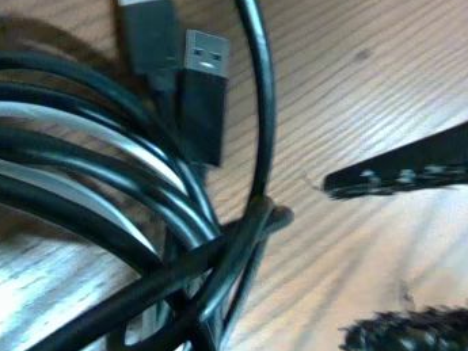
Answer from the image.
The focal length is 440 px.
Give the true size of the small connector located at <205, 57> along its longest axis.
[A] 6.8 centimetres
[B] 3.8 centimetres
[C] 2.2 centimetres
[B]
